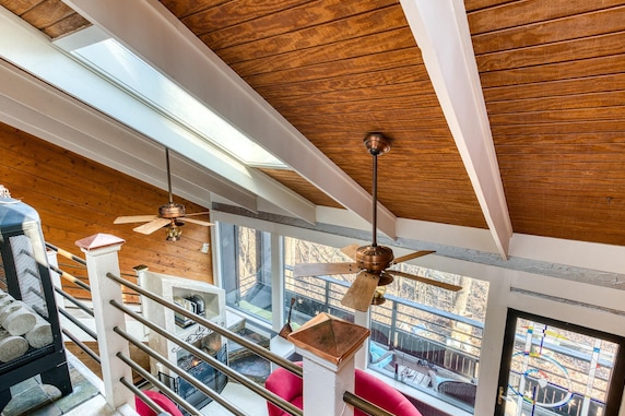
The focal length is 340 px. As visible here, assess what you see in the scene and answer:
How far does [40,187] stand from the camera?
468 cm

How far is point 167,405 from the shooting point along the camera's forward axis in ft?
7.31

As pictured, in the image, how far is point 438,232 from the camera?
361 cm

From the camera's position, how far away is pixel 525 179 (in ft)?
7.38

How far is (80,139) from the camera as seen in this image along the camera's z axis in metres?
4.05

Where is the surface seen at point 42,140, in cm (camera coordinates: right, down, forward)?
(-365, -91, 459)

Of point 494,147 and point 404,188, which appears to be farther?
point 404,188

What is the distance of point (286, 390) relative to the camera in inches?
141

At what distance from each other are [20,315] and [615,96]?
287 cm

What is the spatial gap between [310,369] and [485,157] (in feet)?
5.37

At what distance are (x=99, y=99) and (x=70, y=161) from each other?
2840 millimetres

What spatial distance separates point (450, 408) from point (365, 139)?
11.8 feet

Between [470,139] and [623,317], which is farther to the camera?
[623,317]

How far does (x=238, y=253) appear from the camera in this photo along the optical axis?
6504 mm

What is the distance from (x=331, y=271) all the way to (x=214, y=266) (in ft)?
15.5

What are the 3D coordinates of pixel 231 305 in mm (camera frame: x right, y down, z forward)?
(-1611, 1930, 6628)

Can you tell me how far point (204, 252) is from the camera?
6.56m

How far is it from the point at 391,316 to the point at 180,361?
2.99 meters

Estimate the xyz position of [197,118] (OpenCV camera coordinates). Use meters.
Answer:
(-1.14, -0.88, 3.35)

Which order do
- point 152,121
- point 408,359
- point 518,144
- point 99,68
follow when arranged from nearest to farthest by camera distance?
point 518,144, point 99,68, point 152,121, point 408,359

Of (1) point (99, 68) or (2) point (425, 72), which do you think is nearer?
(2) point (425, 72)

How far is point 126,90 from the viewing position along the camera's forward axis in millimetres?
2815

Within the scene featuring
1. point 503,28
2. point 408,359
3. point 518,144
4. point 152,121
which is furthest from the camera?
point 408,359
